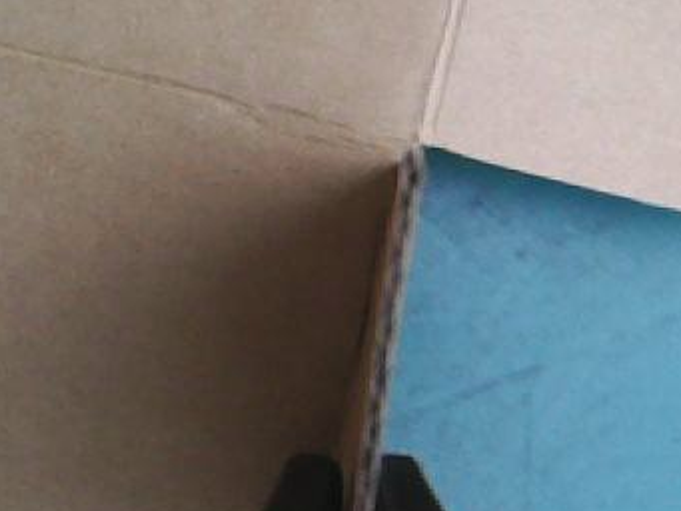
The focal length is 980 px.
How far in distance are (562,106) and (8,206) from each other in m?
0.115

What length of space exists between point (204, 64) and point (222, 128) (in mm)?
13

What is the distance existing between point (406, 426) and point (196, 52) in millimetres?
90

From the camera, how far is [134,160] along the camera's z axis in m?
0.195

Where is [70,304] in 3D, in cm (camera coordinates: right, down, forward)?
(-5.3, 1.0, 19.4)

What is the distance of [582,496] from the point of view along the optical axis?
22.1cm

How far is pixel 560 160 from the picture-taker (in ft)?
0.695

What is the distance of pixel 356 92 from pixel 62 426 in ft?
0.291

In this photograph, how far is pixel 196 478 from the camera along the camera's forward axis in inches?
7.78

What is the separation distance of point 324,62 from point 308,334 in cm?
5.5

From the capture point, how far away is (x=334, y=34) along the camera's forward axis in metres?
0.200

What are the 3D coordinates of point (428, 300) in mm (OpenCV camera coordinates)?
(19, 10, 212)

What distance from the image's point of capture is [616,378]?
8.67 inches

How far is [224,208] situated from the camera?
0.197 metres

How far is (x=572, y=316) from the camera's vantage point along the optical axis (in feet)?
0.713

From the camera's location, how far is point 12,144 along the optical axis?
19.2 cm

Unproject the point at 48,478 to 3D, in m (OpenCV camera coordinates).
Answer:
(-0.058, 0.044, 0.196)
